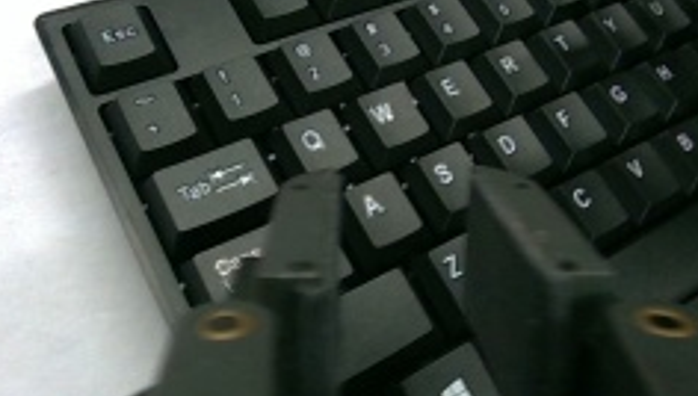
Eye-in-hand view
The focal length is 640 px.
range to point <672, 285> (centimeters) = 14.2
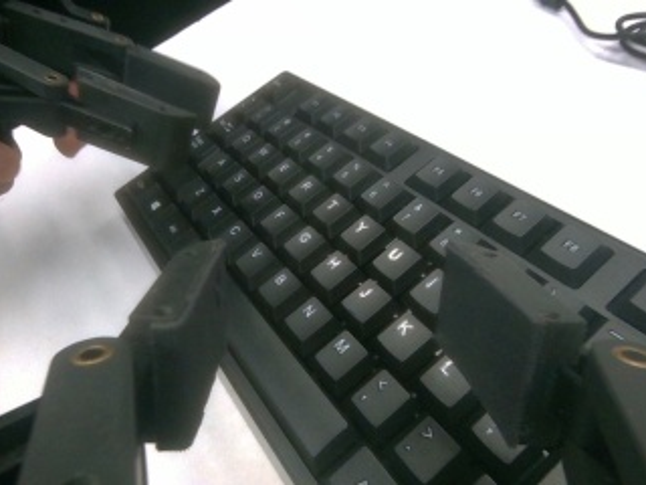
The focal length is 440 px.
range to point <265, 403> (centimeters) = 14.6
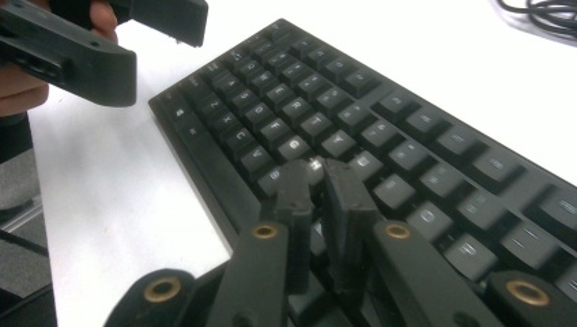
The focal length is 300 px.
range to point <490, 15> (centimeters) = 22.0
